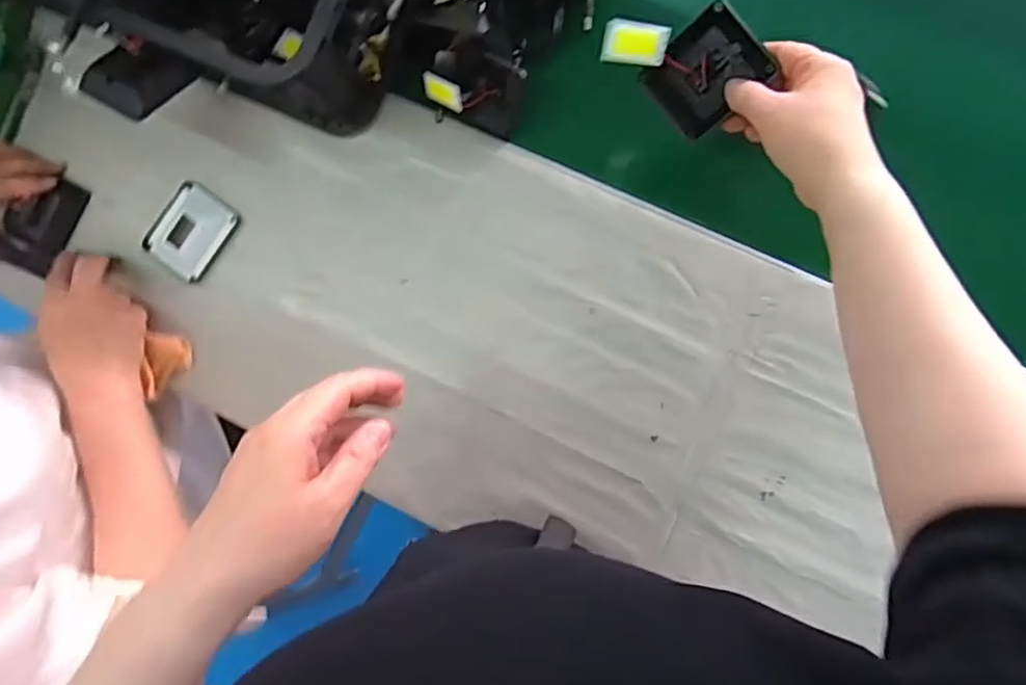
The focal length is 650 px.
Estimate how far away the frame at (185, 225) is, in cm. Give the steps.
Edge pixels: (217, 195), (165, 267)
True span ≈ 8.3 cm
Span in pixels = √((217 − 165)² + (267 − 195)²) = 89 px
Distance = focal length × true span / span in pixels = 650 × 8.3 / 89 = 60.6 cm
